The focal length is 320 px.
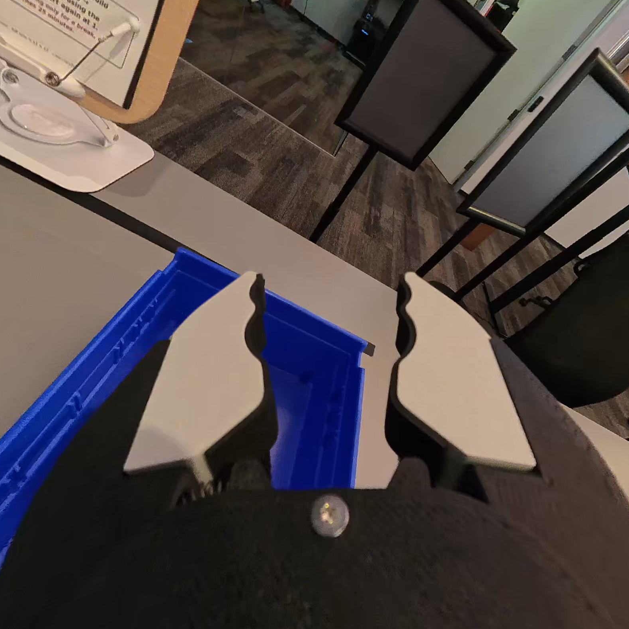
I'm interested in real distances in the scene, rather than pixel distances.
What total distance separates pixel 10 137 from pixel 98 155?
87mm

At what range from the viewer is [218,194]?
529mm

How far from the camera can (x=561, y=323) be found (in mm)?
891

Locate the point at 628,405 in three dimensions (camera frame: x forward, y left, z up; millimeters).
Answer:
(2557, -2620, -737)

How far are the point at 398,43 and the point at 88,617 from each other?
0.815 meters

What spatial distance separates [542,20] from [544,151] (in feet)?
12.773

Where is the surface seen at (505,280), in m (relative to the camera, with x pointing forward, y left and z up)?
(2.855, -1.794, 0.341)

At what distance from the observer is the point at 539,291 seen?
10.059 feet

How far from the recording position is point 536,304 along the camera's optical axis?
2810 mm

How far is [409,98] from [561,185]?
0.379m

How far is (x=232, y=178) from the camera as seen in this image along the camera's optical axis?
1780 millimetres

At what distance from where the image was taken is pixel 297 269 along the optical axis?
1.707 ft

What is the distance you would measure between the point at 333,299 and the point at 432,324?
0.424m

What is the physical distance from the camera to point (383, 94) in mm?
661

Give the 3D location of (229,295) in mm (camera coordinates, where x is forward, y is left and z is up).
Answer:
(112, 29, 7)

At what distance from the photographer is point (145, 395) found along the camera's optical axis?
0.260 ft

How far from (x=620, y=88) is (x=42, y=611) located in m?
0.815

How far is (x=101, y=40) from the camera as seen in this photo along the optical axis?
0.283m
